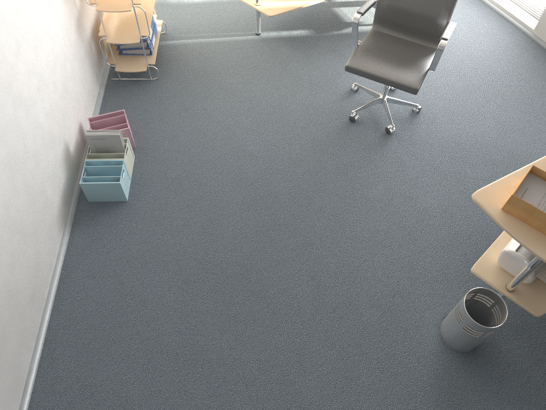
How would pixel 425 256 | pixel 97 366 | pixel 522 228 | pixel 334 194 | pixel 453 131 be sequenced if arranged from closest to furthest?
pixel 522 228
pixel 97 366
pixel 425 256
pixel 334 194
pixel 453 131

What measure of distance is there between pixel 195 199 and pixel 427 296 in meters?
1.53

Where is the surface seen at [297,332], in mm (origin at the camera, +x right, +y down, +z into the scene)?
(132, 692, 2571)

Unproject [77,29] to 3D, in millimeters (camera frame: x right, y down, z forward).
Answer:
(-1298, -1163, 3141)

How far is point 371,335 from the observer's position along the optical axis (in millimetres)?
2572

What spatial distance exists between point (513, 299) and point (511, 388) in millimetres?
465

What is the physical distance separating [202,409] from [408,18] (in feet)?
8.76

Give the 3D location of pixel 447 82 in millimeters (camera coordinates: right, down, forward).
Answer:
(1382, -968, 3742)

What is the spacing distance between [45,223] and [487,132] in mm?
3003

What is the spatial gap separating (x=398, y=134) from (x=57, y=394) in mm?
2669

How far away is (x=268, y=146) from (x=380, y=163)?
2.59 ft

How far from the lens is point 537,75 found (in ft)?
12.5

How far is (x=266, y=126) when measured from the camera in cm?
343

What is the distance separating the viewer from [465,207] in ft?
10.1

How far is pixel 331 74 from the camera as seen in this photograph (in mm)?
3762

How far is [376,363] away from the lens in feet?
8.16

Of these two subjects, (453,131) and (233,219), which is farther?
(453,131)

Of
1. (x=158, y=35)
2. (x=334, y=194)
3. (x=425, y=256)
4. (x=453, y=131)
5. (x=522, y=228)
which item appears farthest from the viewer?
(x=158, y=35)

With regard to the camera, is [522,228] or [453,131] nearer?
[522,228]

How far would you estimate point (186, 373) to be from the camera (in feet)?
7.99

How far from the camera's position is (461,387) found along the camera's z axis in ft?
7.96

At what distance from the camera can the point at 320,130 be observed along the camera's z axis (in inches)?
135
